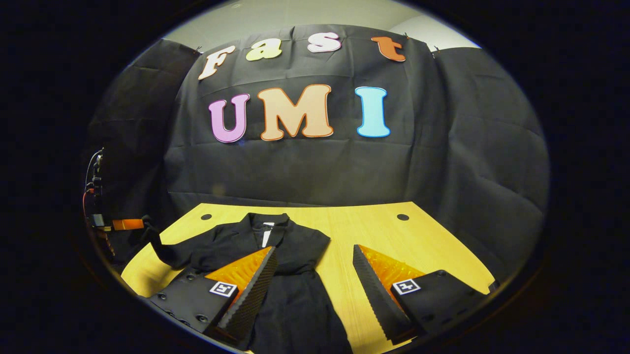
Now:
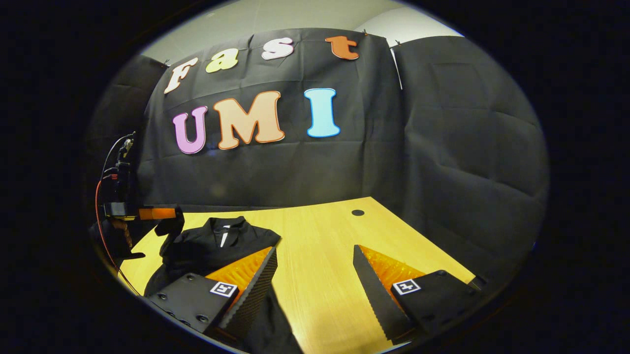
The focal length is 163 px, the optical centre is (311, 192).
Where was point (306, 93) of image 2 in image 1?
[357, 90]
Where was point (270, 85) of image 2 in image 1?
[319, 78]
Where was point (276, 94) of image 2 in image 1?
[327, 88]
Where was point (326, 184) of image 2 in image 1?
[371, 186]
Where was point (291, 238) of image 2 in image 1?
[340, 240]
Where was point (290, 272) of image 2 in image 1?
[346, 277]
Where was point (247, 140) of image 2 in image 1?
[293, 133]
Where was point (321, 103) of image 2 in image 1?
[372, 102]
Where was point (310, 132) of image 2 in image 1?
[360, 130]
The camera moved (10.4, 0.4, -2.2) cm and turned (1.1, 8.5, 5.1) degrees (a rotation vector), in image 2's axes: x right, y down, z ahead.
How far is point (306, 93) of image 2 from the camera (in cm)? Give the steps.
Same point in image 1: (357, 90)
Lens distortion: too large to triangulate
Depth: about 68.2 cm
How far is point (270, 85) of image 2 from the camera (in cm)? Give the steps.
Same point in image 1: (319, 78)
Lens distortion: too large to triangulate
Depth: about 65.0 cm
